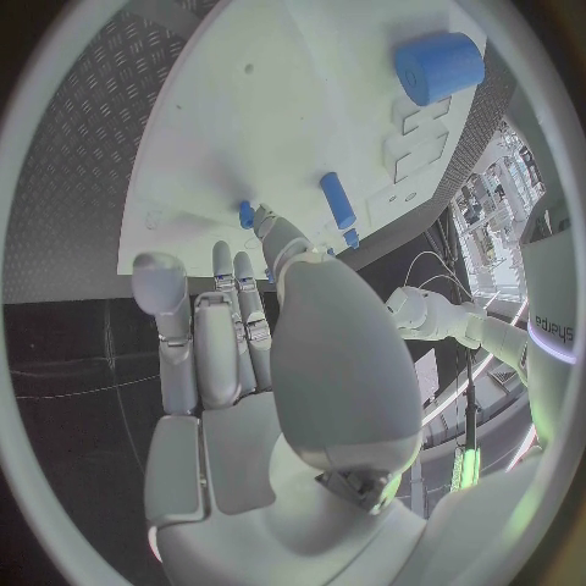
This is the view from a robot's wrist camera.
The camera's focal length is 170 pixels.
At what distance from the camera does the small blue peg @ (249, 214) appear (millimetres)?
125 millimetres
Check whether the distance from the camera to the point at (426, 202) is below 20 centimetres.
no
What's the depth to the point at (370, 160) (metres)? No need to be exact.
0.13 metres
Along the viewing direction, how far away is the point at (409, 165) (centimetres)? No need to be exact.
12 centimetres
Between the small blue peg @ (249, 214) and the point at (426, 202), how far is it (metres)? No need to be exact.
0.40 metres
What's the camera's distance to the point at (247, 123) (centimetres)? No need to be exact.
8 centimetres
